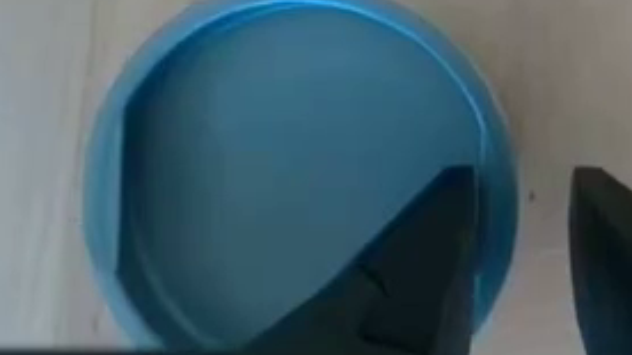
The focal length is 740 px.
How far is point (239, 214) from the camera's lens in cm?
12.2

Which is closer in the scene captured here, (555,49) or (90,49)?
(555,49)

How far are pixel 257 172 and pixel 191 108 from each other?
0.014 m

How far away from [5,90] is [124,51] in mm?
30

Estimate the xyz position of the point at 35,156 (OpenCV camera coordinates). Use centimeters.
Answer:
(-6.3, -0.6, 18.3)

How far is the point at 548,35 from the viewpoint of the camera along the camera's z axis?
0.149 m

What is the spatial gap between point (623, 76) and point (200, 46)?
0.087 metres

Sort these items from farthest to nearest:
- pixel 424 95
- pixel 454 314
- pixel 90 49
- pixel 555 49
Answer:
pixel 90 49
pixel 555 49
pixel 424 95
pixel 454 314

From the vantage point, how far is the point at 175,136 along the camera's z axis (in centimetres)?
12.0

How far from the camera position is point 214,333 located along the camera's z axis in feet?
0.405

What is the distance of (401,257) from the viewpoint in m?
0.077

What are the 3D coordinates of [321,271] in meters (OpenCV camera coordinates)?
(0.001, 0.014, 0.120)

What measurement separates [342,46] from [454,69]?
1.8cm

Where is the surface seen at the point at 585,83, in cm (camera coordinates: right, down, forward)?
(5.6, -1.9, 14.8)

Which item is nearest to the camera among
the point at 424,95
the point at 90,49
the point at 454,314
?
the point at 454,314

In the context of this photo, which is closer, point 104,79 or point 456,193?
point 456,193

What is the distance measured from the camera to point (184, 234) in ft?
0.404

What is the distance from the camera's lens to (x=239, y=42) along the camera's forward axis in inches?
4.56

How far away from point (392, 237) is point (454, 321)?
0.47 inches

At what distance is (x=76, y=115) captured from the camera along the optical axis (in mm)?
179

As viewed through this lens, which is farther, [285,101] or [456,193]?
[285,101]

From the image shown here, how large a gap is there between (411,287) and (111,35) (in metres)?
0.125

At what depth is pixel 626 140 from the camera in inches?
5.81
